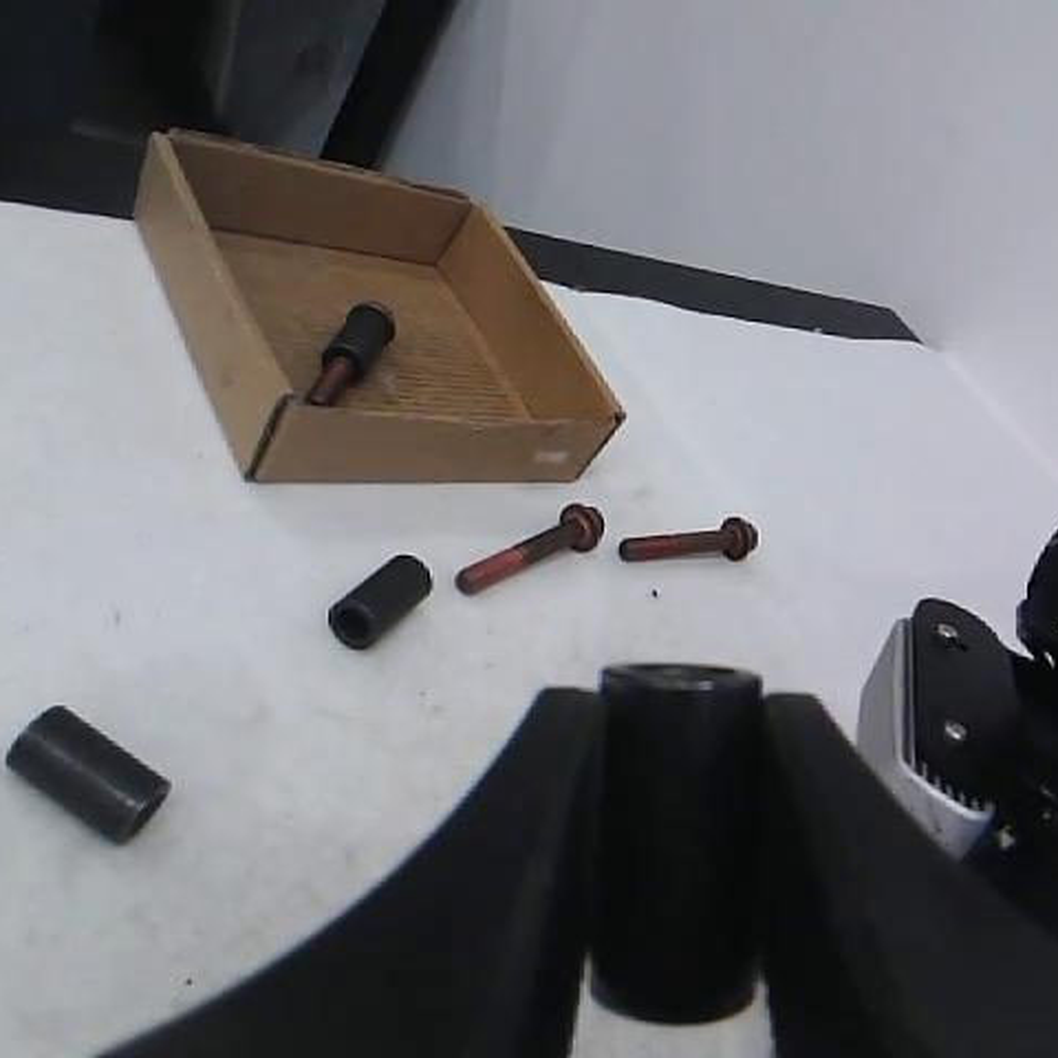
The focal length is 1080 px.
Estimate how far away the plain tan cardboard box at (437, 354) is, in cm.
41.6
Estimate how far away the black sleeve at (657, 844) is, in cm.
11.0
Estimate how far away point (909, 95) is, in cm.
91.0
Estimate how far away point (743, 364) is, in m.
0.667
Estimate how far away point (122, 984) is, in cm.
24.3
